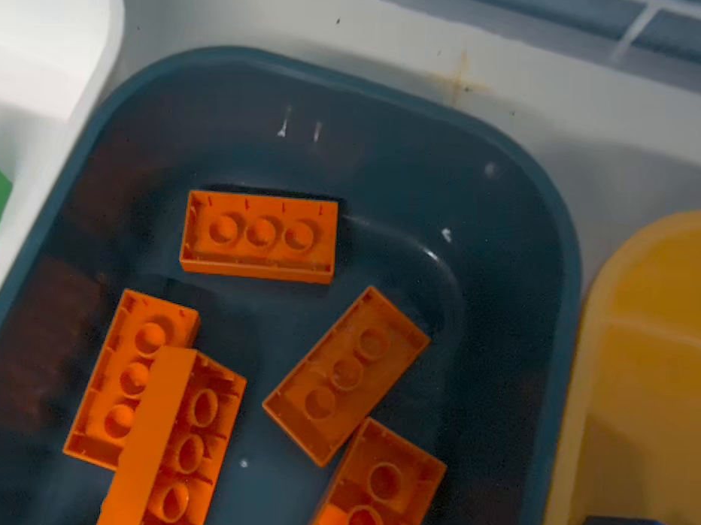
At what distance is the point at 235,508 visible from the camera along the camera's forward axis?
7.21 inches

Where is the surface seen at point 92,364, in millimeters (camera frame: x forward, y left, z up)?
(188, 104, -39)

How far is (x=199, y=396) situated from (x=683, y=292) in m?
0.18

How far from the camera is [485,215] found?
0.668ft

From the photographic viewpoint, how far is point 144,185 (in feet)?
0.65

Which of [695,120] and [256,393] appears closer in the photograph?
[256,393]

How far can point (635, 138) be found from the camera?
10.96 inches

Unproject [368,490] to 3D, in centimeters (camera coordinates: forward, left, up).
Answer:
(17.7, -0.5, -7.7)

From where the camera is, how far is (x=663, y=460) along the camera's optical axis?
218 millimetres

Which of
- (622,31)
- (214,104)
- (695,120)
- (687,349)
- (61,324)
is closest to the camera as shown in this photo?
(61,324)

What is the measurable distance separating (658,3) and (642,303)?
0.532ft

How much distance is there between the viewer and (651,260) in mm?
190

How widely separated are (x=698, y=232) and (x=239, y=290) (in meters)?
0.16

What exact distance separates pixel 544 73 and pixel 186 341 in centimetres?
21.7

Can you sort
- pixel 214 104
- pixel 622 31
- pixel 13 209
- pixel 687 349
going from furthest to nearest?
pixel 622 31, pixel 687 349, pixel 13 209, pixel 214 104

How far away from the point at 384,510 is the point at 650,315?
13.4 centimetres

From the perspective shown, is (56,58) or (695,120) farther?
(695,120)

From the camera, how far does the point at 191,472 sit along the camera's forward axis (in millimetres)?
174

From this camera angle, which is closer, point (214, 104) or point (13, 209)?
point (214, 104)

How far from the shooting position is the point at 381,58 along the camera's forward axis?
0.903 ft

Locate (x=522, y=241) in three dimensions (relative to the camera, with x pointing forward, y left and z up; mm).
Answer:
(190, -57, 5)

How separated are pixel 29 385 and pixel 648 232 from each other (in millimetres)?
205

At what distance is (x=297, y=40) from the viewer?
0.894 ft
